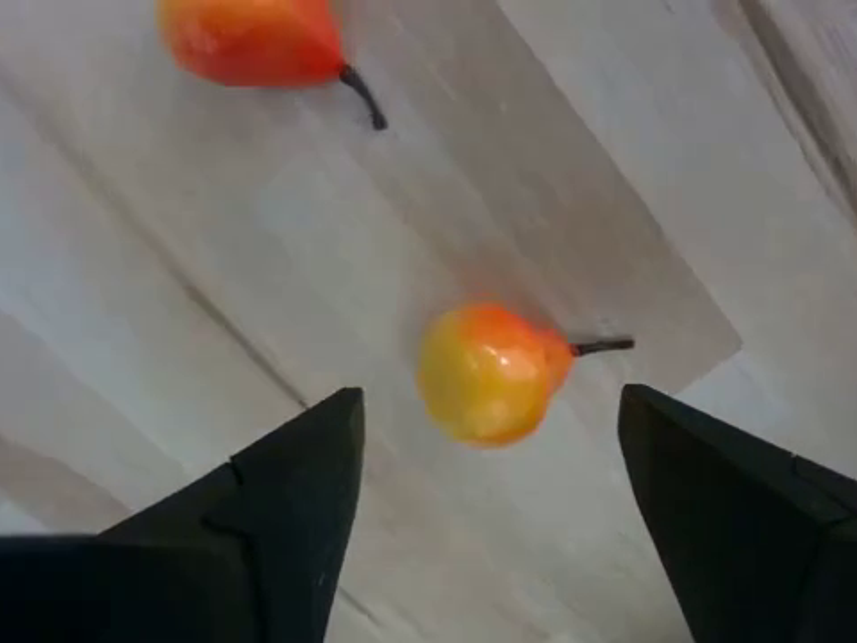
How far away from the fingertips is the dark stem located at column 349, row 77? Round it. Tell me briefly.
Roughly 8 cm.

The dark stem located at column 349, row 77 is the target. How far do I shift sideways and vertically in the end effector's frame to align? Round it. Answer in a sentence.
Move 3 cm left and 6 cm up.

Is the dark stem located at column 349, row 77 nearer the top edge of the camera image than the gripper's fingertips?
Yes.

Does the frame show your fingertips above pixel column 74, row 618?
Yes.

